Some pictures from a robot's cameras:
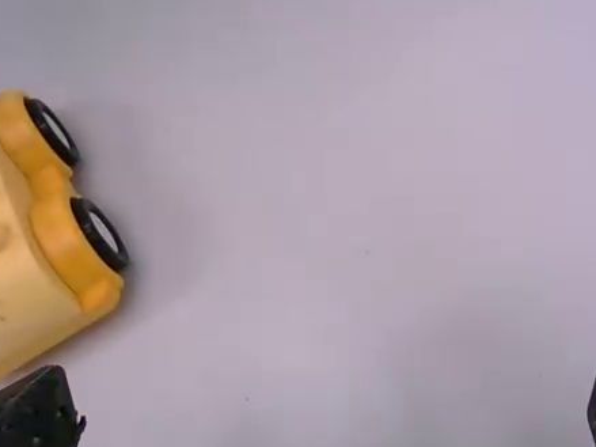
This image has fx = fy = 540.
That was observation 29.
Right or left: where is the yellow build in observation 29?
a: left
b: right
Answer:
a
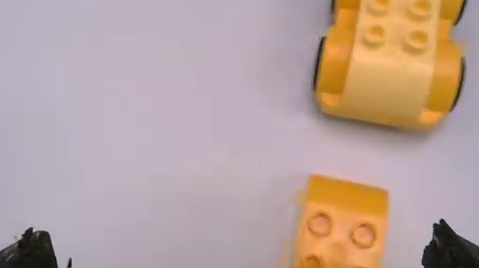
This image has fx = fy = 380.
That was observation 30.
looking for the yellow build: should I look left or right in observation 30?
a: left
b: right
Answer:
b
